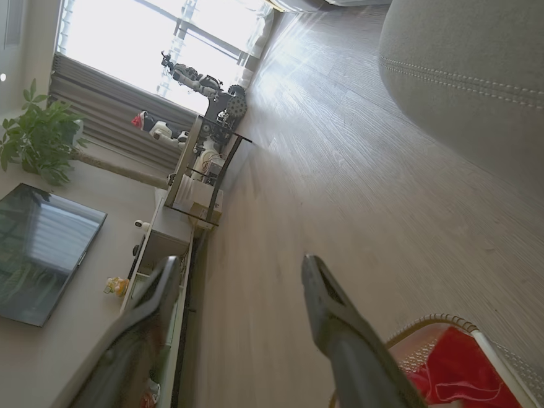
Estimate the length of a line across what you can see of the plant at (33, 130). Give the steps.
Physical span ≈ 71.8 cm
Edges: (4, 119), (74, 146)
Span in the image = √((74 - 4)² + (146 - 119)²) = 75 px
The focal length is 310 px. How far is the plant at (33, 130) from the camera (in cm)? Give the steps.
Distance = focal length × physical span / span in the image = 310 × 71.8 / 75 = 296.8 cm
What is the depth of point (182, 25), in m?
3.360
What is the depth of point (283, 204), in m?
1.350
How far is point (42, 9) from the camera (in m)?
3.224
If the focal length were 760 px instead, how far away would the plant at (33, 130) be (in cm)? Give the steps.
Distance = focal length × physical span / span in the image = 760 × 71.8 / 75 = 727.6 cm
